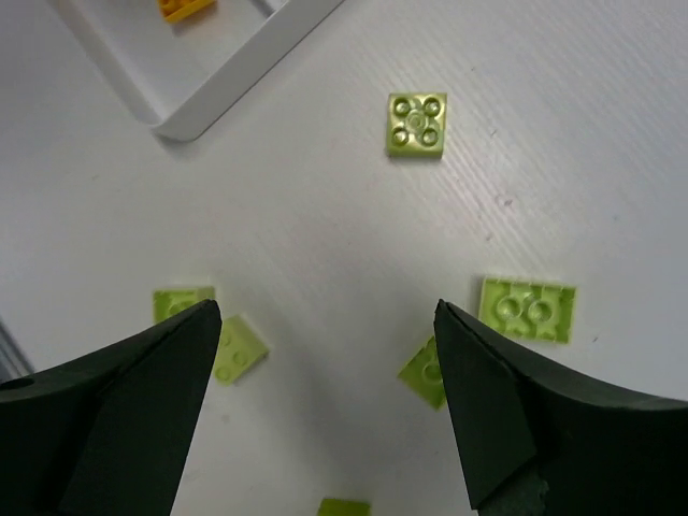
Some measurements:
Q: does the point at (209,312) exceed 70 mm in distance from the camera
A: Yes
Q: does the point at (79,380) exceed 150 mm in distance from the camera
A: No
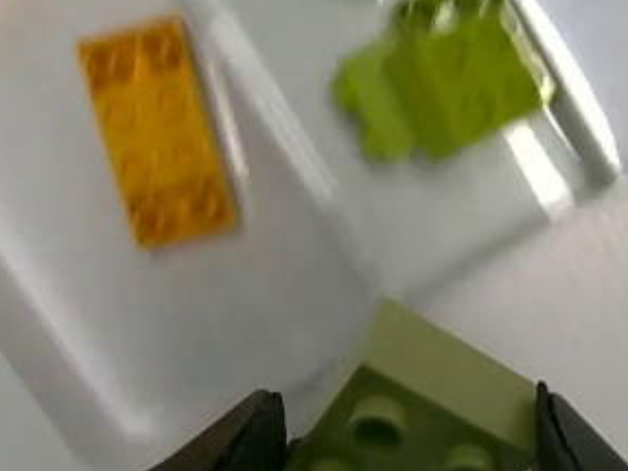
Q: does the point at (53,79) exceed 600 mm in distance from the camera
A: No
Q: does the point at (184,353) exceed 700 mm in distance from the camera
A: No
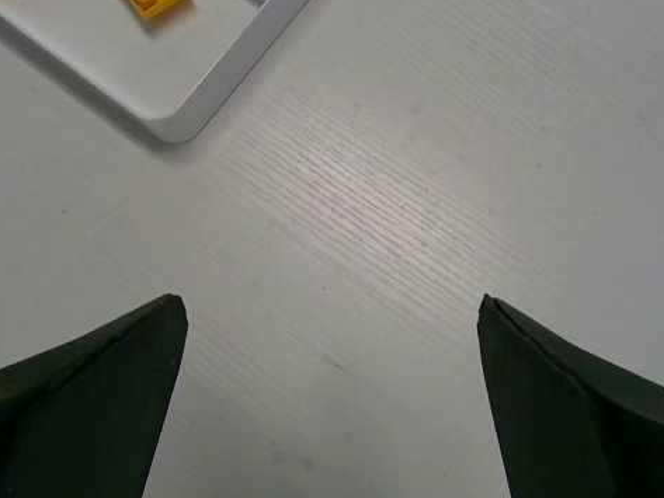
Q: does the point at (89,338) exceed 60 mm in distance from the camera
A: Yes
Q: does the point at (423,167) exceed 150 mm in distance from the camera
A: Yes
